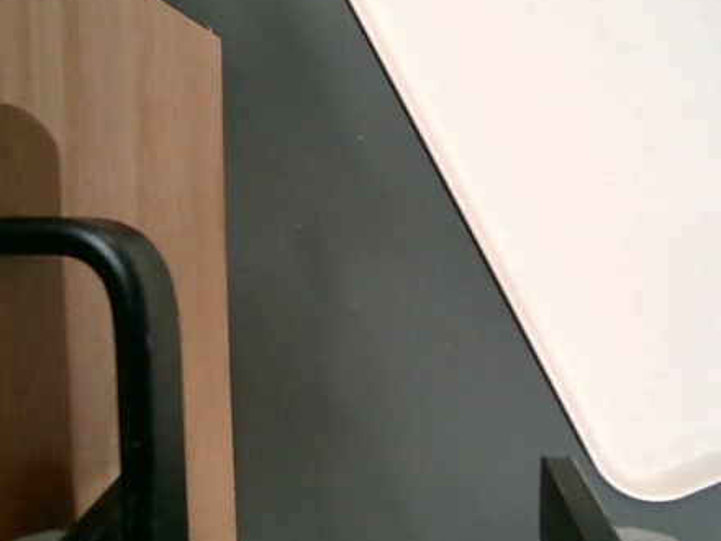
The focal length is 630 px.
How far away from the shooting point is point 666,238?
13.42 inches

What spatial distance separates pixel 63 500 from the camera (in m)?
0.149

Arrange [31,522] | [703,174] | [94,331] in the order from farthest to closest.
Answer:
[703,174] → [94,331] → [31,522]

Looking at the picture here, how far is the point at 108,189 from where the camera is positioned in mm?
177

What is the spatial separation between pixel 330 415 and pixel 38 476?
0.268 m

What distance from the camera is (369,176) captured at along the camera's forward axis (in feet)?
1.241

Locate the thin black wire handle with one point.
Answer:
[140, 350]

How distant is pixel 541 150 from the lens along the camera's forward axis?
0.351 metres

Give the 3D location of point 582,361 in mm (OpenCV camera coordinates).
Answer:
(127, 52, 357)

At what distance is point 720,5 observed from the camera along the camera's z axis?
32.3 cm

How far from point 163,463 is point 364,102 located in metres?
0.293

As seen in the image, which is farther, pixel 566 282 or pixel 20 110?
pixel 566 282

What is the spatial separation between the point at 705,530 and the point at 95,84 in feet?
1.243

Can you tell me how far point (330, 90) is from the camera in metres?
0.379

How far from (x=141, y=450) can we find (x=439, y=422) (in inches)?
11.30

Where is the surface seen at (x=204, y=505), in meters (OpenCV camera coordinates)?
(-0.054, 0.082, 0.224)

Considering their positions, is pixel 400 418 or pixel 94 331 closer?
pixel 94 331

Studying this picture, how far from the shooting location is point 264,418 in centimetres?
41.1
